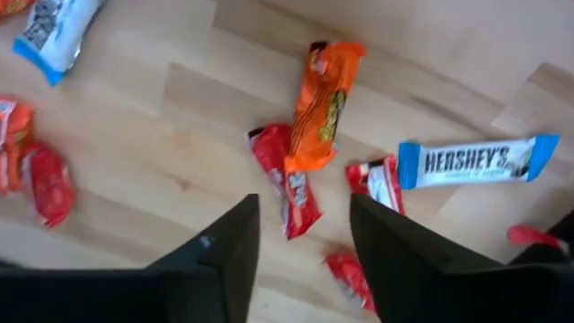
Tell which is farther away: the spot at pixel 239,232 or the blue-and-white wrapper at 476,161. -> the blue-and-white wrapper at 476,161
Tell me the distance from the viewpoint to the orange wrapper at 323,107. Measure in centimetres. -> roughly 17 centimeters
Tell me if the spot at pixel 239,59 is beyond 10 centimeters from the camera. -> yes
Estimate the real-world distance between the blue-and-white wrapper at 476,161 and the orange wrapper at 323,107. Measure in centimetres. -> roughly 11 centimeters
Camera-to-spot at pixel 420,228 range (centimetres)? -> roughly 8 centimeters
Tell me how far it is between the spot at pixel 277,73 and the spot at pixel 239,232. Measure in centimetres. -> roughly 13 centimeters
